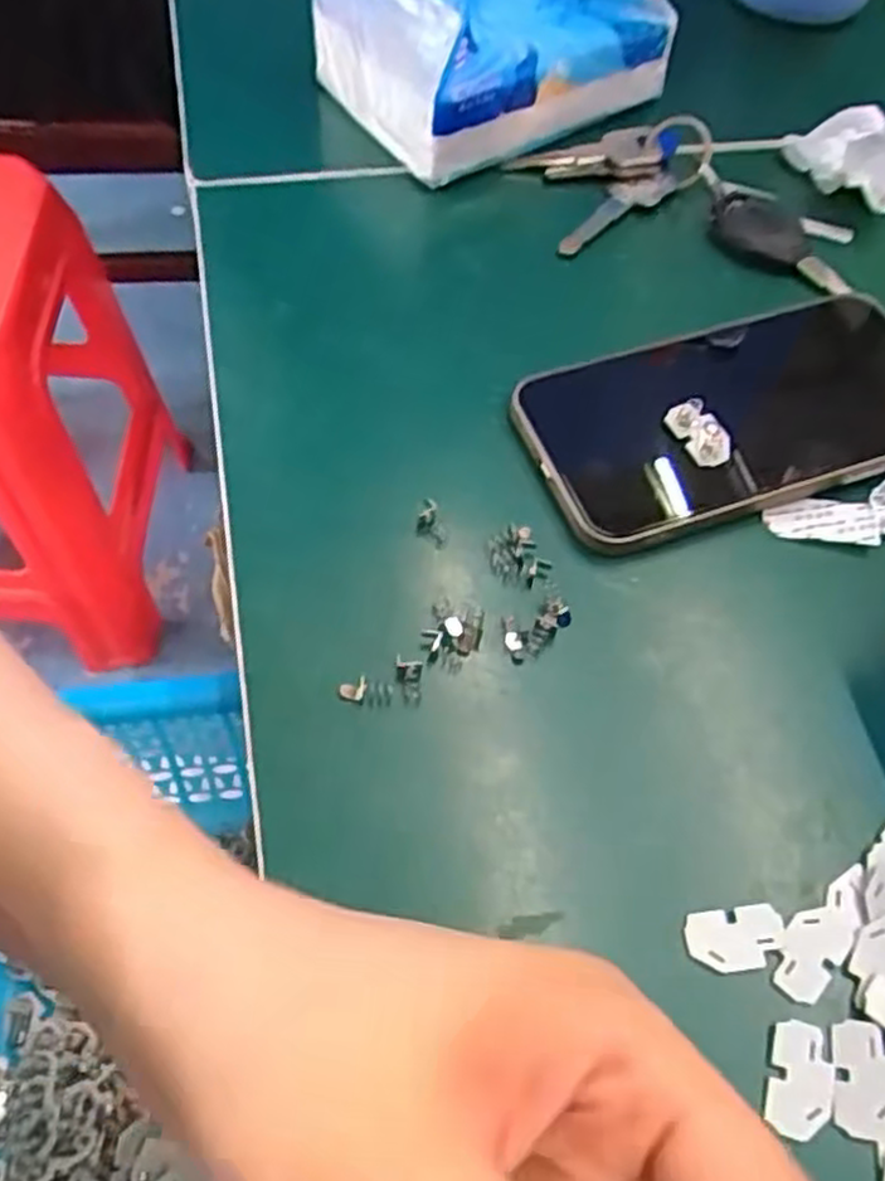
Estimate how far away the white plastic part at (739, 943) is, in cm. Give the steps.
Edges: (684, 943), (784, 929)
True size ≈ 2.7 cm
Apparent size = √((784 − 684)² + (943 − 929)²) = 101 px
Focal length ≈ 920 px
Depth = focal length × true size / apparent size = 920 × 2.7 / 101 = 24.6 cm
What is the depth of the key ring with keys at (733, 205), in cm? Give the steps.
Edges: (503, 168), (849, 293)
True size ≈ 15.7 cm
Apparent size = √((849 − 503)² + (293 − 168)²) = 368 px
Depth = focal length × true size / apparent size = 920 × 15.7 / 368 = 39.2 cm
